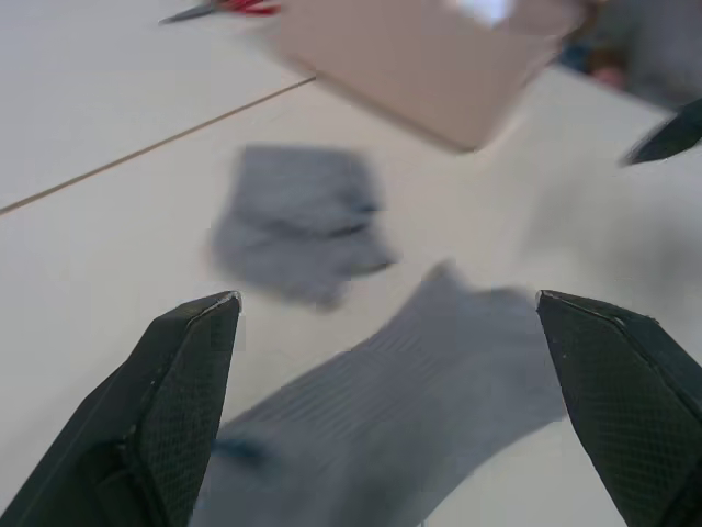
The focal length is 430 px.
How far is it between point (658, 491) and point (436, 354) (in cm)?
15.4

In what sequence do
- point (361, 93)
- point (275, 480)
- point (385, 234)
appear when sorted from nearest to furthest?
1. point (275, 480)
2. point (385, 234)
3. point (361, 93)

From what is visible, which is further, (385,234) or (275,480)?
(385,234)

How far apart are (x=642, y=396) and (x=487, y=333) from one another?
0.17 meters

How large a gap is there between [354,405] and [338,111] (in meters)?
0.26

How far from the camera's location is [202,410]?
0.08 metres

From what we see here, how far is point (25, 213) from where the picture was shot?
0.717ft

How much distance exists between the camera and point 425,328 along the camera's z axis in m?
0.23

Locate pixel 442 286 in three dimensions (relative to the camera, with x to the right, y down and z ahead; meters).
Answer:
(0.053, 0.014, 0.250)

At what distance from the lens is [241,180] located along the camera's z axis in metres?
0.27

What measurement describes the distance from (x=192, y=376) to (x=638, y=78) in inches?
42.16

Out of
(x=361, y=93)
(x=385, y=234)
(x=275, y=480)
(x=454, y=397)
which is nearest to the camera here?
(x=275, y=480)

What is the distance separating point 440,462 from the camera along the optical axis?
17.9 cm

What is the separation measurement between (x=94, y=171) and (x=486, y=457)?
0.838ft

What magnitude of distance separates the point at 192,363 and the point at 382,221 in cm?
21.5

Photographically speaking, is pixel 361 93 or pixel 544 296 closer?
pixel 544 296

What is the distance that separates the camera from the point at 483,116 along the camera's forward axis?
0.34 meters

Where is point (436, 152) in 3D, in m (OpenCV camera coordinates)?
(0.071, -0.090, 0.360)

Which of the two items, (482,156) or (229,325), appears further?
(482,156)

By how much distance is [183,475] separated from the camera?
0.220 feet

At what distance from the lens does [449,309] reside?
0.24m

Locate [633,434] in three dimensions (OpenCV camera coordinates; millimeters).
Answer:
(44, 27, 67)

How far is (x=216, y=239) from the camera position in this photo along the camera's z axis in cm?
23.1
